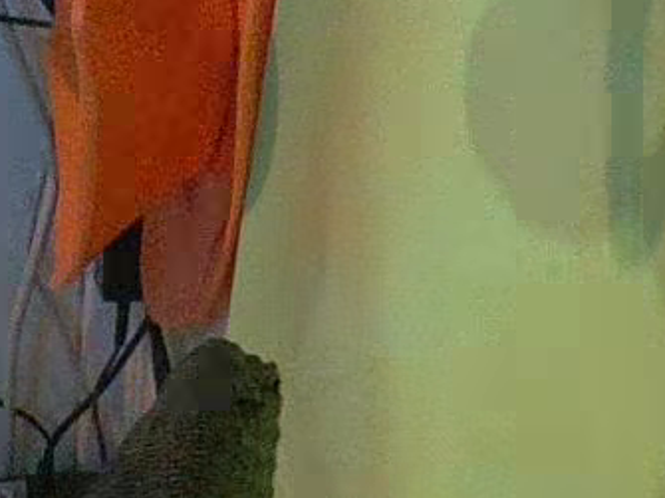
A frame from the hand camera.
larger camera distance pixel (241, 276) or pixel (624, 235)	Pixel (241, 276).
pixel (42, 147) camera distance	49.2 centimetres.
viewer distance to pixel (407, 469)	16.8 centimetres.
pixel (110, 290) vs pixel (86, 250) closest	Pixel (86, 250).
